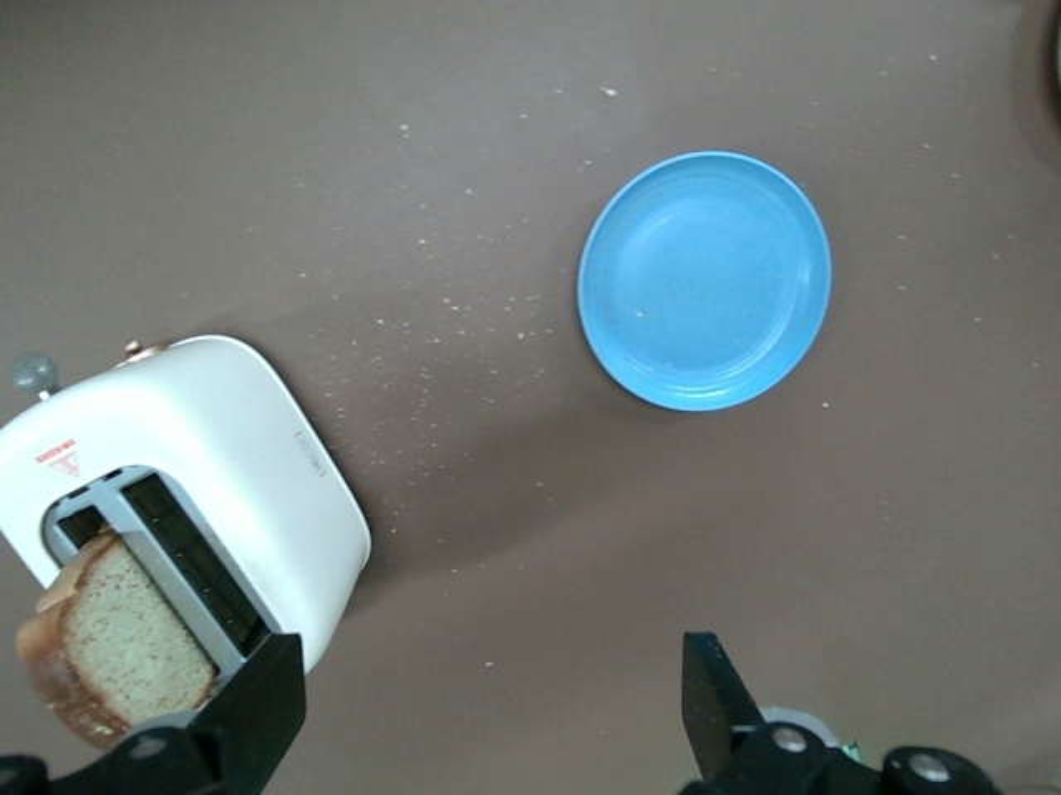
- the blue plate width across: 20cm
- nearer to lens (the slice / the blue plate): the slice
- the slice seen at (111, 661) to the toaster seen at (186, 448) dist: 11cm
